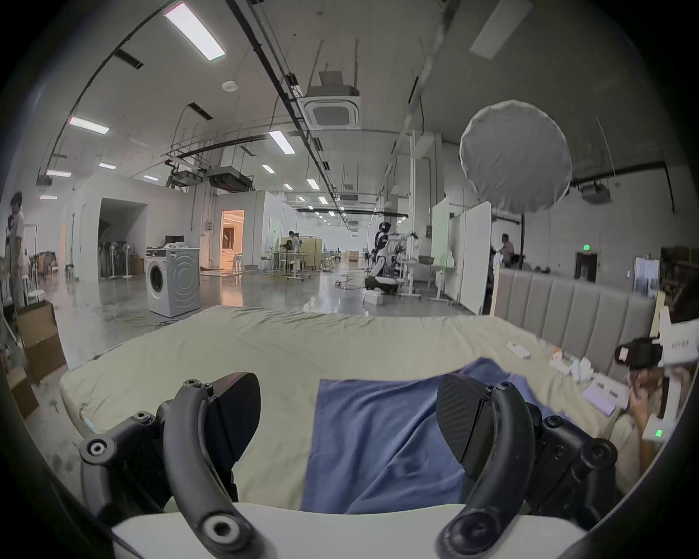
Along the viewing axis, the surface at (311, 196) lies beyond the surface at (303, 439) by 7.38 meters.
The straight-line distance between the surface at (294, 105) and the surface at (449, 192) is 5.30 meters.
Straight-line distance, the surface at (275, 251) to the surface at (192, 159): 4.82 meters.
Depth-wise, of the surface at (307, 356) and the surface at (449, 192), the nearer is the surface at (307, 356).
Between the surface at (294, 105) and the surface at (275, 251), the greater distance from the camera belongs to the surface at (275, 251).
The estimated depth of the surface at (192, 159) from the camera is 5.16 meters.
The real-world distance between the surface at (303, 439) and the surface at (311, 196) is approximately 8.37 meters.
